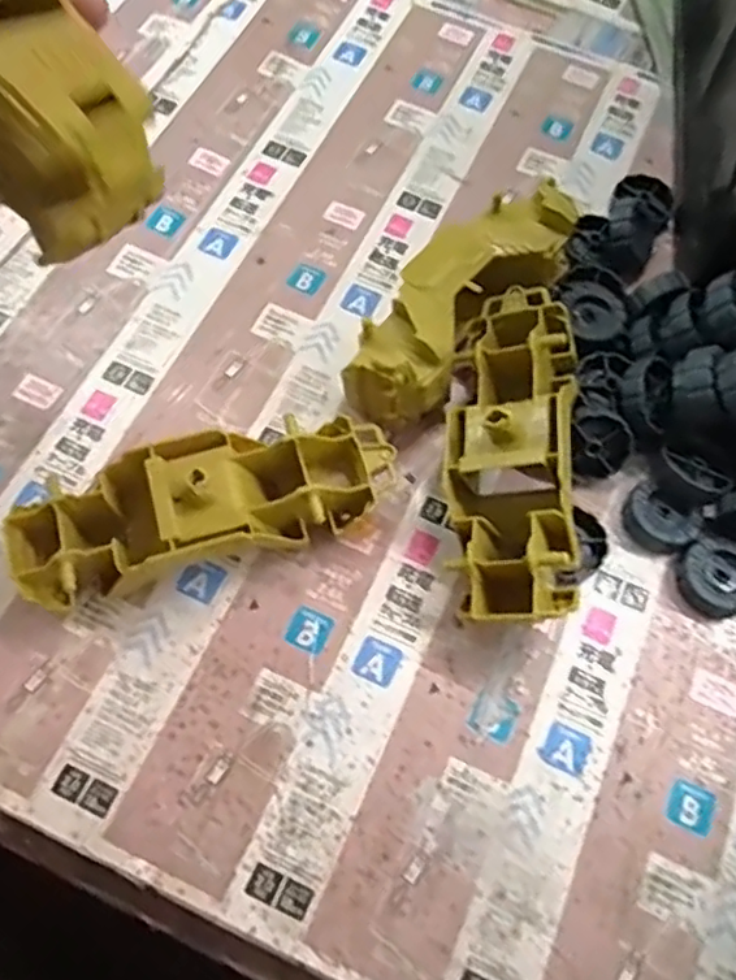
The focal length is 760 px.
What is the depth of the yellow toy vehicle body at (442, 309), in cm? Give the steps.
Edge pixels: (557, 185), (349, 410)
Physical span: about 16.6 cm
Span in pixels = sqrt((557 - 349)^2 + (410 - 185)^2) = 306 px
Depth = focal length * physical span / span in pixels = 760 * 16.6 / 306 = 41.2 cm
